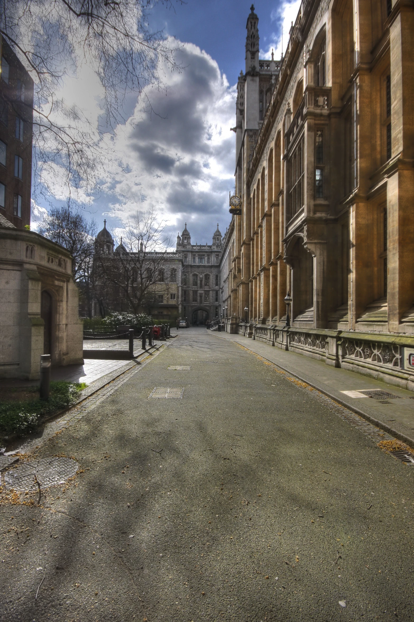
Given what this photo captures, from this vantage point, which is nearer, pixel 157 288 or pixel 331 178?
pixel 331 178

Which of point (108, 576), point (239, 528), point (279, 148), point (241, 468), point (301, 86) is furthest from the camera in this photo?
point (279, 148)

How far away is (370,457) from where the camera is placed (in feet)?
12.8

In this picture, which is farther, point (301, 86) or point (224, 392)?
point (301, 86)

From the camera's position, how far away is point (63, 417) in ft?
17.6

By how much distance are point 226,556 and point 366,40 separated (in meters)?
16.0

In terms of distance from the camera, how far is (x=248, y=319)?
1460 inches

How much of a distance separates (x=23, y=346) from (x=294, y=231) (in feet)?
45.5

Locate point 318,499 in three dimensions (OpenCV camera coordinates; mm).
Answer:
(1059, 1790, 2967)

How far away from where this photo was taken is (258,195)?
33781 millimetres

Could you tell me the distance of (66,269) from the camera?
1030 centimetres

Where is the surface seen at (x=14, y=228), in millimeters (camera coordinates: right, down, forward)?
(-4904, -2108, 7938)

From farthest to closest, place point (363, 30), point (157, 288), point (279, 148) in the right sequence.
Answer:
point (157, 288)
point (279, 148)
point (363, 30)

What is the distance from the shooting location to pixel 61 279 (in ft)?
33.2

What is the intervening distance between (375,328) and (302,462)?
25.9 feet

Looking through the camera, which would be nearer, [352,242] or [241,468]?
[241,468]

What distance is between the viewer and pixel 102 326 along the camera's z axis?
87.7ft

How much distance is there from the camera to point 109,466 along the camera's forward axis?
141 inches

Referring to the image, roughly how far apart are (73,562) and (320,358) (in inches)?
464

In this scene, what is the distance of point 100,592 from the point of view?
1.95m

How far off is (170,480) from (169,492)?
22 centimetres

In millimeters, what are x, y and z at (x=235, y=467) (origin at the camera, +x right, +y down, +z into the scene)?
(331, 1794, 3568)

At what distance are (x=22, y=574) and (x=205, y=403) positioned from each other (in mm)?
4402
